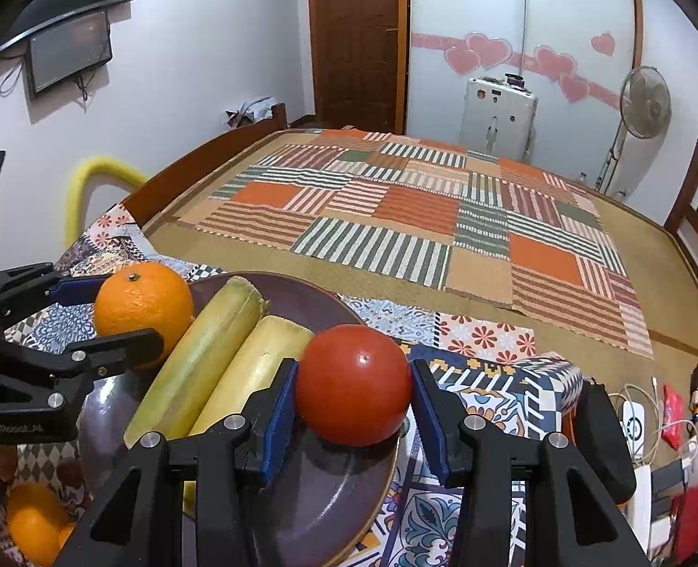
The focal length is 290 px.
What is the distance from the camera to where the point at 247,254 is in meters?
0.54

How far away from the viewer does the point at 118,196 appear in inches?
39.31

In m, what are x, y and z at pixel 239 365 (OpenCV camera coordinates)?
(-0.051, 0.038, 0.125)

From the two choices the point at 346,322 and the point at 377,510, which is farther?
the point at 346,322

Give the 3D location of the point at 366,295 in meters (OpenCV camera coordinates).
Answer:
(0.028, 0.019, 0.460)

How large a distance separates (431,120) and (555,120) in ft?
2.73

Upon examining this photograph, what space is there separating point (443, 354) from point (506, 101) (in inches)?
58.61

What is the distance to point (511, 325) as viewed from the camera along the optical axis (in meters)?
0.41

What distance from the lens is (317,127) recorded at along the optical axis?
7.844 ft

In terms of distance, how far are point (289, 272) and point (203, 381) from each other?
0.39m

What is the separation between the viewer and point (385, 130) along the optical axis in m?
2.32

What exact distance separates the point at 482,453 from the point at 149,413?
134 mm

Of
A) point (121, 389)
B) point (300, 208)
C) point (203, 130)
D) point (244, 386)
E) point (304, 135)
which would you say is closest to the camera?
point (244, 386)

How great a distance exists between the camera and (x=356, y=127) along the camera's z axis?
240.4 cm

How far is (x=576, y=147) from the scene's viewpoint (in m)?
1.28

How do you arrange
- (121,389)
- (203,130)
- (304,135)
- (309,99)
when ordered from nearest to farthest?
(121,389), (304,135), (203,130), (309,99)

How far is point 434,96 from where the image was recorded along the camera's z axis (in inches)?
59.60

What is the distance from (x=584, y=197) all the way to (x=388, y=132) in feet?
6.30

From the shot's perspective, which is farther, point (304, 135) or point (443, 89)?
point (443, 89)

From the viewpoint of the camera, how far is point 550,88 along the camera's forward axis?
1.13m

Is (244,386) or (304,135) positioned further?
(304,135)

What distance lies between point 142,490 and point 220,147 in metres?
1.04

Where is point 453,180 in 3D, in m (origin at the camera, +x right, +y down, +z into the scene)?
(0.297, -0.298, 0.757)
